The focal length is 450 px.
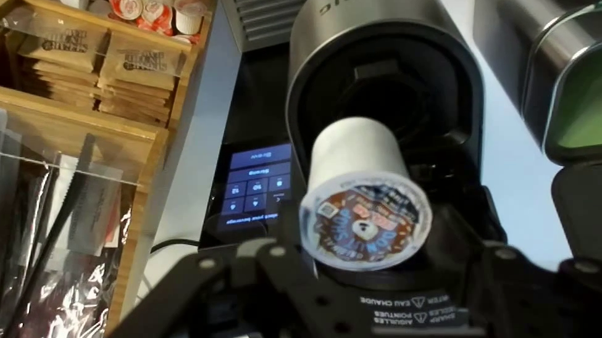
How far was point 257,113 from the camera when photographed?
0.437 m

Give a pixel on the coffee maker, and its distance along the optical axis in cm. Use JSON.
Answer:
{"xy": [375, 10], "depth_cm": 25.7}

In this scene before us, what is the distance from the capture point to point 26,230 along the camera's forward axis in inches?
12.22

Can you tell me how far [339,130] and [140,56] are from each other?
0.282m

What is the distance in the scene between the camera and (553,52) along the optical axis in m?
0.369

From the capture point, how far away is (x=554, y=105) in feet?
1.219

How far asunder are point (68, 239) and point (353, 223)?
0.240 meters

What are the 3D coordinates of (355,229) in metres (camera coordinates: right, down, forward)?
(0.019, 0.022, 0.162)

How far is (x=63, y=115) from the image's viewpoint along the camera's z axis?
30.0cm

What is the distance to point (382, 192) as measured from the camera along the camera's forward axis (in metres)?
0.155

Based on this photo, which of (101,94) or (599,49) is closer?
(599,49)

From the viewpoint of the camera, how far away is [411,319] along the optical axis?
0.222 meters

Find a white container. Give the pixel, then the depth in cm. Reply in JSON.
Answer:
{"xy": [357, 145], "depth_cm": 16.6}

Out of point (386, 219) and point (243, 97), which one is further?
point (243, 97)

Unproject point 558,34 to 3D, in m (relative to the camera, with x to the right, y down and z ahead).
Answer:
(0.202, -0.106, 0.371)

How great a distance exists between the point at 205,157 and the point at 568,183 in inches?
17.65

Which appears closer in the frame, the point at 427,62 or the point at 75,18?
the point at 427,62

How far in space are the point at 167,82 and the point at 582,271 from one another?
0.350 m

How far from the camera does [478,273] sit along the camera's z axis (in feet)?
0.403
